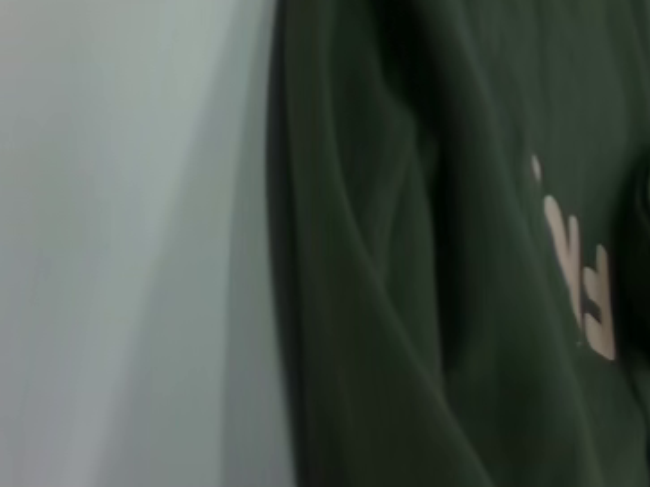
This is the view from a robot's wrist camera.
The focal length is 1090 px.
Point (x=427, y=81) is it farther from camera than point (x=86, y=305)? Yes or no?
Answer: Yes.
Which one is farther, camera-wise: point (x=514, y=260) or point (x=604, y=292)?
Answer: Point (x=604, y=292).
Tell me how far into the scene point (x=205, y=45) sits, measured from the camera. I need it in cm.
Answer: 21.1 cm.
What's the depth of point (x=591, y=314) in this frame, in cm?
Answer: 41.0 cm.
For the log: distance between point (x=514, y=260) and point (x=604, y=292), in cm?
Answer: 18.8 cm.
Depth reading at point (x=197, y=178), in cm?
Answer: 20.1 cm.
